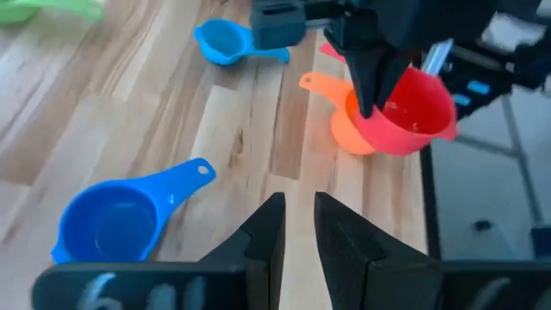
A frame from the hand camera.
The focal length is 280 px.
The separation between the fingertips and the teal cup near x=223, y=42 measures 13in.
The left/right gap between the gripper fingers and the red measuring cup near x=413, y=108 measures 5in right.
The approach depth from the fingertips to the orange cup near x=339, y=129 is about 10in.
The in-plane displacement between the gripper axis and the blue cup near x=113, y=219 amounts to 7in left and 4in down.
